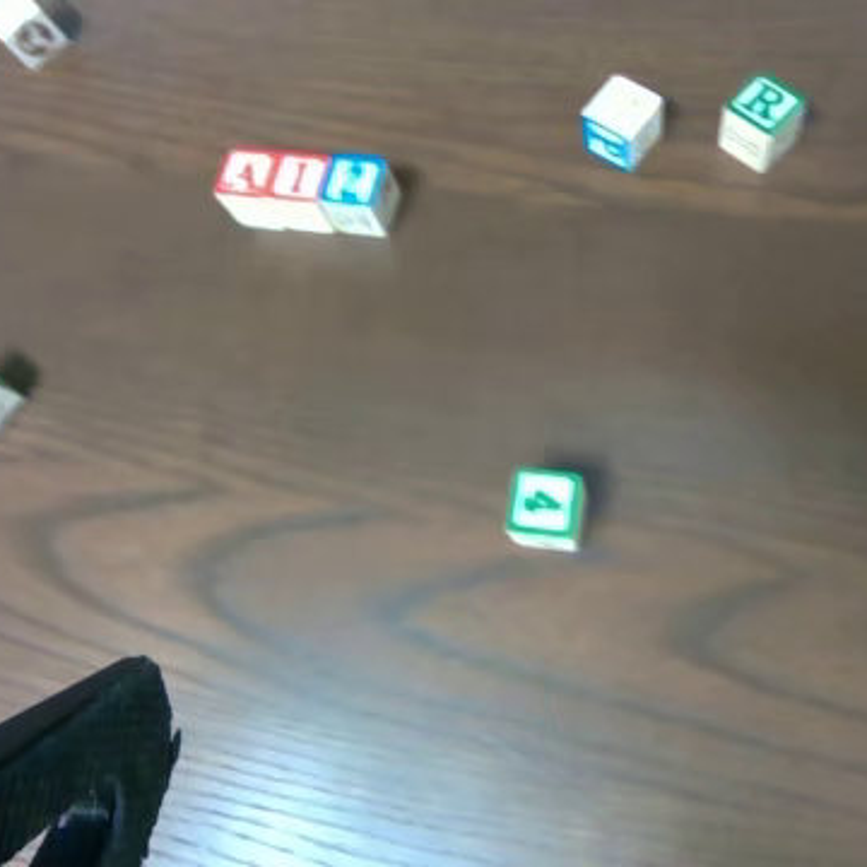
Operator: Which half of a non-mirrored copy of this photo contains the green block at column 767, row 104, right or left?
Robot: Right
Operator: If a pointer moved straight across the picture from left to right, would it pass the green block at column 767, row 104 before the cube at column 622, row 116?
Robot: No
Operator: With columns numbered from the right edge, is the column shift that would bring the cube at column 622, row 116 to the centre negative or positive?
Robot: Positive
